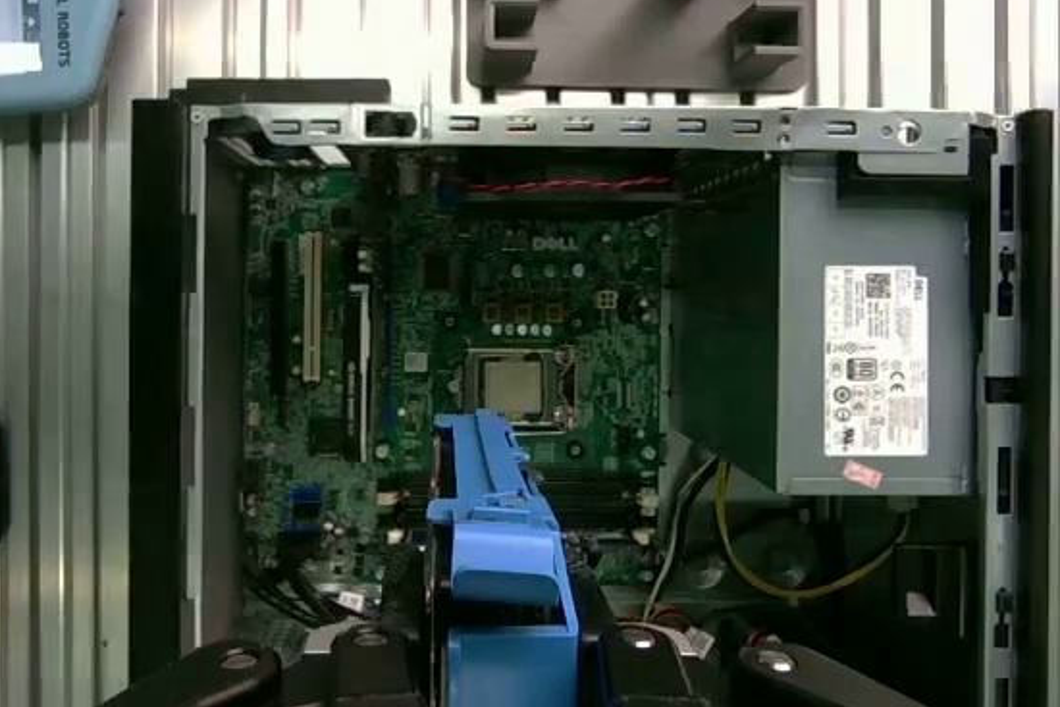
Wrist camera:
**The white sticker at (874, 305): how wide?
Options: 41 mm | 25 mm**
41 mm

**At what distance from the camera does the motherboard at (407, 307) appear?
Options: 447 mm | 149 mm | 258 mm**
447 mm

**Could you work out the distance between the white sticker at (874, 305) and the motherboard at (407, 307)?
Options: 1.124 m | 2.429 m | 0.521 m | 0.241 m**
0.241 m

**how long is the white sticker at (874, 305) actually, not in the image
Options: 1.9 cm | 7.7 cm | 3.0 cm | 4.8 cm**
7.7 cm

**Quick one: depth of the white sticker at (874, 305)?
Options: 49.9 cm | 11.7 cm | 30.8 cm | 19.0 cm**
30.8 cm

